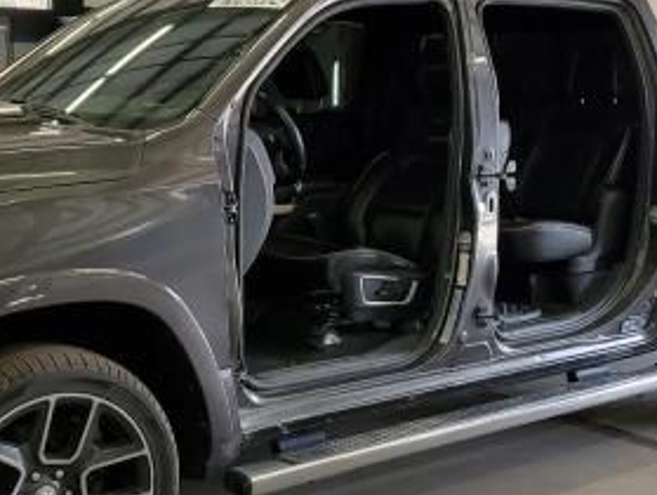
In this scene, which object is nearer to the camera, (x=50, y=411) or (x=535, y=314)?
(x=50, y=411)

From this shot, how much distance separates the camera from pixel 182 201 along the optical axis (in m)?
2.88

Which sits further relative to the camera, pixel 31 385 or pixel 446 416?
pixel 446 416

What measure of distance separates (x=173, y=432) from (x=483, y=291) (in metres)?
1.15

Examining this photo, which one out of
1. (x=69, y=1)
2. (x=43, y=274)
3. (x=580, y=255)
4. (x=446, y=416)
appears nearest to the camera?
(x=43, y=274)

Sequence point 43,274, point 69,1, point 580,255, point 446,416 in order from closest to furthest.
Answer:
point 43,274 < point 446,416 < point 580,255 < point 69,1

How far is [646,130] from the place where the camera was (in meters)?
4.29

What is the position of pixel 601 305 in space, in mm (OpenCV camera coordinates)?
(987, 212, 4215)

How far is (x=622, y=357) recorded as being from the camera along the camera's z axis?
13.9 ft

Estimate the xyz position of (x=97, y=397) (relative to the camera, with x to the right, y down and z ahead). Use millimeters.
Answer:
(-557, 361, 2741)

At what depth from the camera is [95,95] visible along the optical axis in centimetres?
341

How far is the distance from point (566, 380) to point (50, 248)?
7.17ft

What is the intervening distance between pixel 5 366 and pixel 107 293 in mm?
290

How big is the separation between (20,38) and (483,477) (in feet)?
58.8

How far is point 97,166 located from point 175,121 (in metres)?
0.30

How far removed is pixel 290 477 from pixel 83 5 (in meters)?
19.0

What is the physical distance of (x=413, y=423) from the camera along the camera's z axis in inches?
139

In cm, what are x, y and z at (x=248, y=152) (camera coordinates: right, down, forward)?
(-22, -26, 312)

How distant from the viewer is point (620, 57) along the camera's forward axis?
4.39 meters

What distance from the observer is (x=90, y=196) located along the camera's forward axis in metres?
2.73

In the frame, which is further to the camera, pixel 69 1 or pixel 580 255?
pixel 69 1

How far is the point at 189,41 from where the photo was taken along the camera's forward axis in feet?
11.3

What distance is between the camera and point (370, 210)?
4.32 metres
